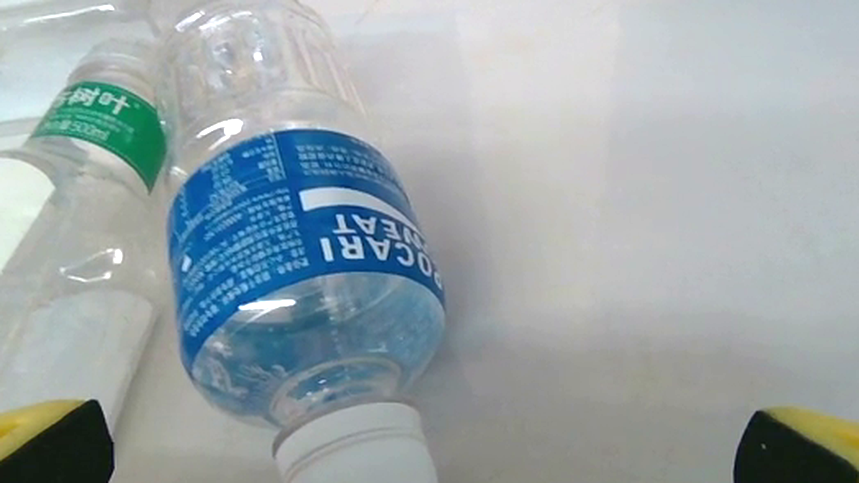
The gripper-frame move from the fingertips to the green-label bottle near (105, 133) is 98 millimeters left, 3 millimeters up and 119 millimeters forward.
